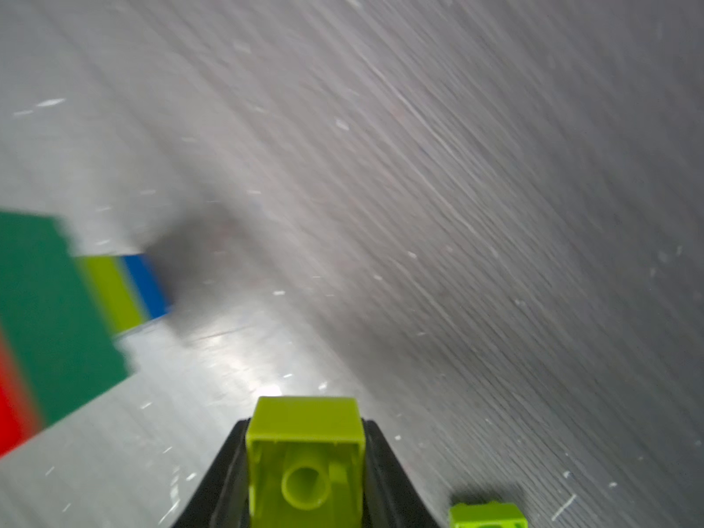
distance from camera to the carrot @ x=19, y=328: 0.07 m
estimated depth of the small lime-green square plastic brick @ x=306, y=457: 0.08 m
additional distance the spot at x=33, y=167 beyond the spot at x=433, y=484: 0.07 m
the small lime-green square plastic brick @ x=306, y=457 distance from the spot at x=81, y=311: 0.09 m
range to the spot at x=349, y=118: 0.15 m
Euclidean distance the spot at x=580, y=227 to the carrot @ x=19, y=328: 0.22 m
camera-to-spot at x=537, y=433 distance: 0.16 m
